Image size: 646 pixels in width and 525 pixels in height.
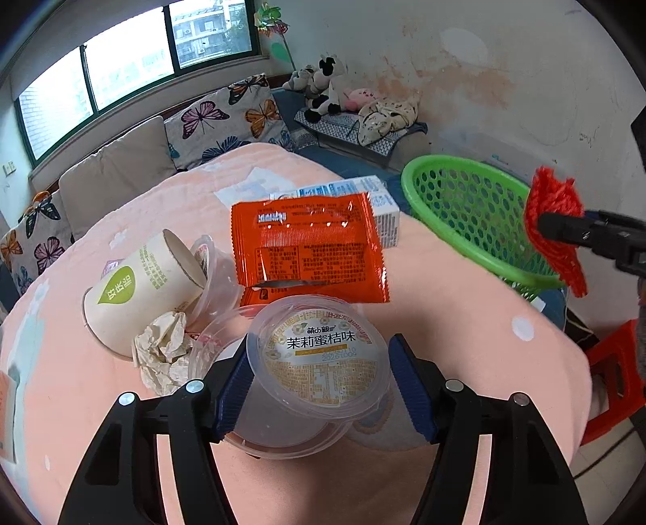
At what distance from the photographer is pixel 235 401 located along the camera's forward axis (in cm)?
7.9

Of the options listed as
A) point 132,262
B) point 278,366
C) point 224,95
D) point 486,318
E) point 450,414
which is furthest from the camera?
point 224,95

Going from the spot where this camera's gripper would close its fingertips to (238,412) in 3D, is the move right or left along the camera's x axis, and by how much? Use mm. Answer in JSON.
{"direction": "left", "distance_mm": 31}

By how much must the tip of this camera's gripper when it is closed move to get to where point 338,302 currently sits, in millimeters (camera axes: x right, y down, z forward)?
(9, -20, 0)

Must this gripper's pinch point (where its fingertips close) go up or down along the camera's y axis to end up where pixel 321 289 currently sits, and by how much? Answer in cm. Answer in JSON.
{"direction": "up", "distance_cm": 2.5}

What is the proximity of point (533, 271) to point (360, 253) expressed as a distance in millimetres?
331

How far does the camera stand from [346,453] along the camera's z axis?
4.52 inches

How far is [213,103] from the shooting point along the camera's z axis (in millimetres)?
820

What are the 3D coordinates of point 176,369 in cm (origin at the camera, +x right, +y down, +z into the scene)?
(-8.5, 5.5, 11.9)

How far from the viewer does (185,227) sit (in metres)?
0.28

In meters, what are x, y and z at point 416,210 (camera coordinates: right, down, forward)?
(0.096, -0.065, 0.233)

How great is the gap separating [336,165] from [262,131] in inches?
15.16

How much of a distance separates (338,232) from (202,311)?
106 mm

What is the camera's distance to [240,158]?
0.41 metres

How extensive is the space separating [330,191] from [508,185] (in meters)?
0.33

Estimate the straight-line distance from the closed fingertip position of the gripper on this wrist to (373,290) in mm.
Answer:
66

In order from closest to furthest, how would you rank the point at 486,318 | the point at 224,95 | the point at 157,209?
the point at 486,318 → the point at 157,209 → the point at 224,95

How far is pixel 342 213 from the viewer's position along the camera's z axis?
174 mm

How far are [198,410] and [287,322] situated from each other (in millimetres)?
62

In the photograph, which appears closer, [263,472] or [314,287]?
[263,472]

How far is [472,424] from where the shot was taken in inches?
2.11

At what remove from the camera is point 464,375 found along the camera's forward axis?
13.6 cm

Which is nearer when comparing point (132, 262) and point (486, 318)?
point (132, 262)

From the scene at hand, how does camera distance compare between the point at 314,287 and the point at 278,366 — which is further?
the point at 314,287

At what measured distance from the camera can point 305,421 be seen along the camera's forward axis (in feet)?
0.36

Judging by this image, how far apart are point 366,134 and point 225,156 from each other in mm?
661

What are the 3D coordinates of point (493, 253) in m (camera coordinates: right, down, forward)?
(0.325, -0.042, 0.389)
